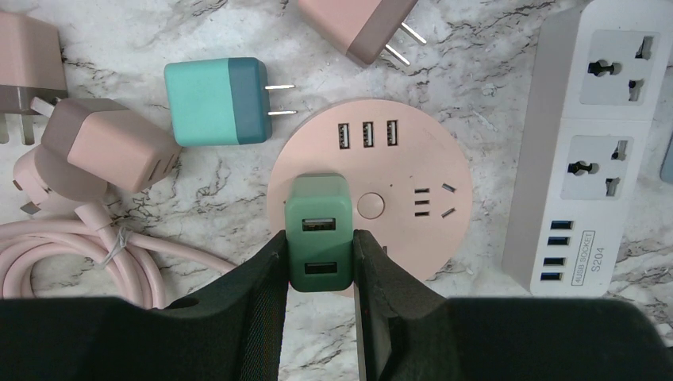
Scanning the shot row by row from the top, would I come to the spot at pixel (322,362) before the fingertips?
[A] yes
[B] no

B

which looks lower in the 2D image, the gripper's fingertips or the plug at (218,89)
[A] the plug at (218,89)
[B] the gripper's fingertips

B

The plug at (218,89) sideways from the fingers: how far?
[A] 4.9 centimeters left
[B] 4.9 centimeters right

A

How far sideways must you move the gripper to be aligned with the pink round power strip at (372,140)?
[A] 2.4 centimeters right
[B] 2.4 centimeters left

A

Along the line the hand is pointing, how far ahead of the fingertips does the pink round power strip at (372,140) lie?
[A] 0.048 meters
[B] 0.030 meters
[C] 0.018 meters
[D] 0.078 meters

A

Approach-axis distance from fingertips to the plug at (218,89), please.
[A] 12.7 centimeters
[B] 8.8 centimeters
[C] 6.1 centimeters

C

